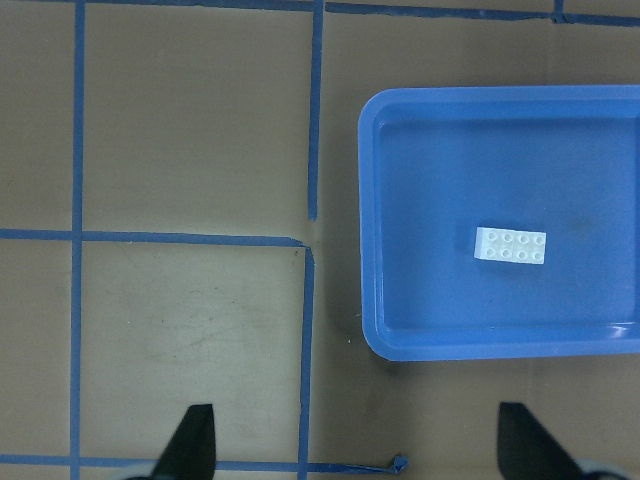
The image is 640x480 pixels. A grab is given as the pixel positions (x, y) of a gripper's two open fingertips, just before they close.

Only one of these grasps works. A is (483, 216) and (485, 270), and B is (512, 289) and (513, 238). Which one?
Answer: A

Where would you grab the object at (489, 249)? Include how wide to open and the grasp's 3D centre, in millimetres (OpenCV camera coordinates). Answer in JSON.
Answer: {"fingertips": [[503, 270], [509, 220]], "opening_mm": 52, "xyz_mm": [190, 4, 480]}

